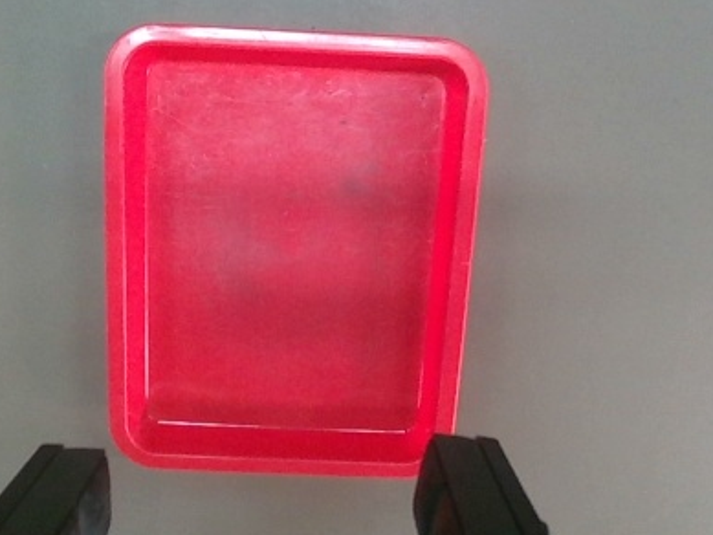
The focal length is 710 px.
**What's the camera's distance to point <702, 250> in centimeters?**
I'd estimate 56.7 centimeters.

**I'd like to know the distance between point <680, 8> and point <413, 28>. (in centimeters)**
Somewhere around 19.5 centimeters.

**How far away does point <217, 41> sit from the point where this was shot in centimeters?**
Around 47.8 centimeters.

